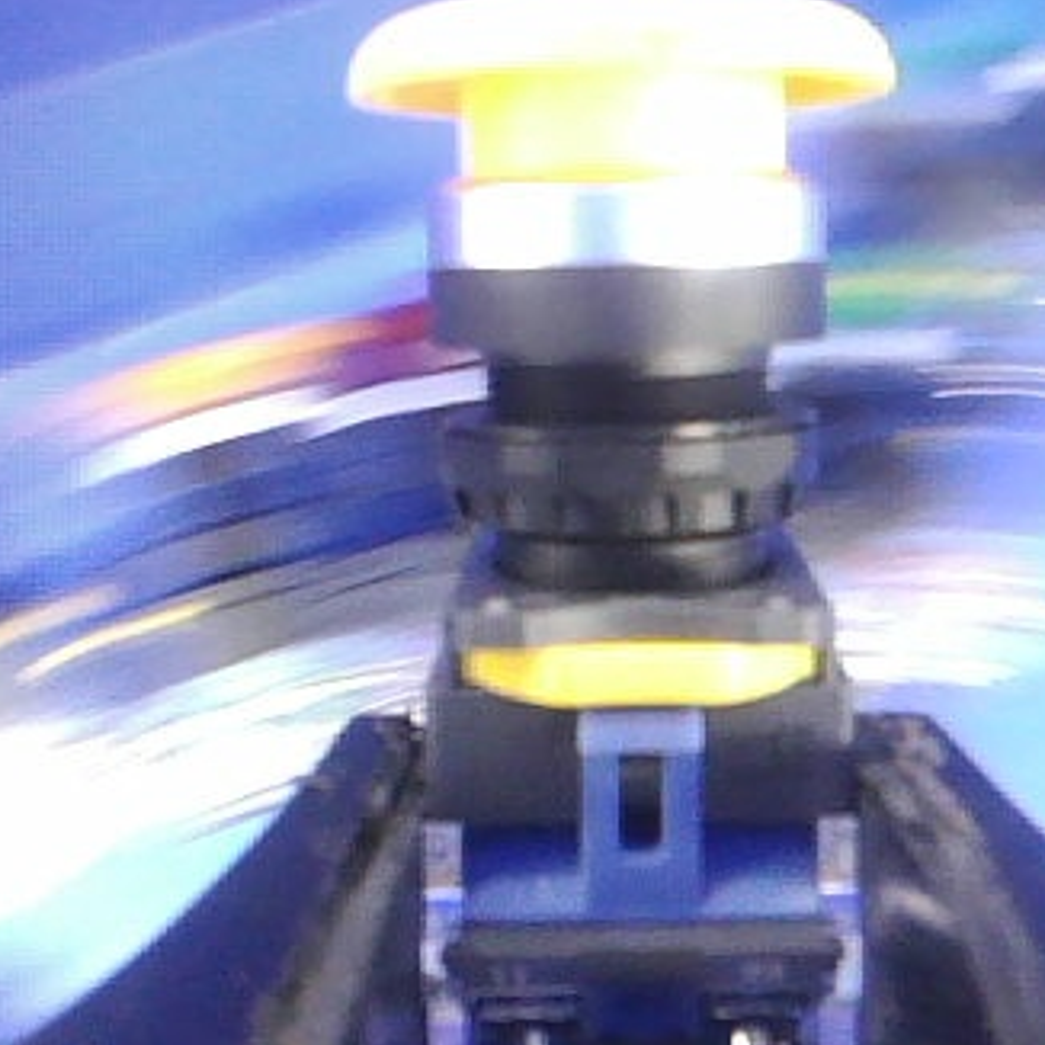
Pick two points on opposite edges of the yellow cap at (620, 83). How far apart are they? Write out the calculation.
Real size ≈ 3.9 cm
Opposite edges: (351, 83), (892, 83)
Size in the image = 892 - 351 = 541 px
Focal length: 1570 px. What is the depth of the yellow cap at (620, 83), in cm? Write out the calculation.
Distance from the camera = focal length × real size / size in the image = 1570 × 3.9 / 541 = 11.3 cm
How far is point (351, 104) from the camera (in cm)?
29.4
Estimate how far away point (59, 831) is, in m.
0.259
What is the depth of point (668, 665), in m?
0.108
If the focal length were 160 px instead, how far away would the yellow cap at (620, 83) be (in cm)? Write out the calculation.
Distance from the camera = focal length × real size / size in the image = 160 × 3.9 / 541 = 1.2 cm
